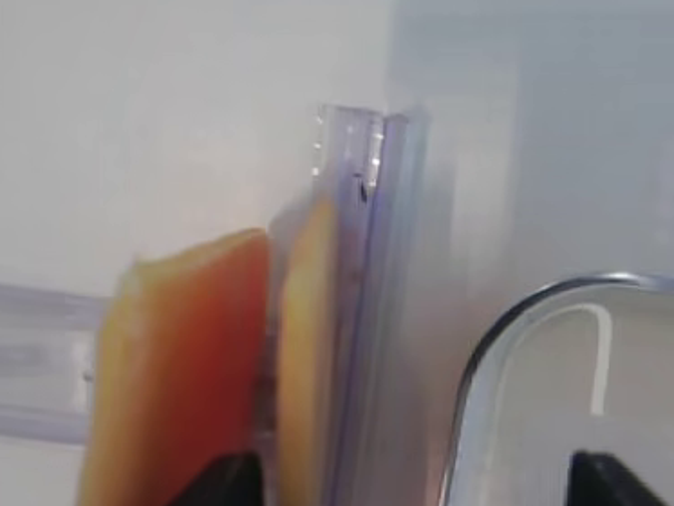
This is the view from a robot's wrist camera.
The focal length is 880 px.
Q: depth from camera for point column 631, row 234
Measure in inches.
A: About 7.6in
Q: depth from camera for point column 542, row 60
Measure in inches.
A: About 7.5in
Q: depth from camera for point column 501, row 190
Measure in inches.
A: About 7.7in
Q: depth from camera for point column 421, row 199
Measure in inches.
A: About 7.7in
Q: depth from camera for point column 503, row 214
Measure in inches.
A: About 7.7in
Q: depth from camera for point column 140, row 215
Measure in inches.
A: About 8.0in
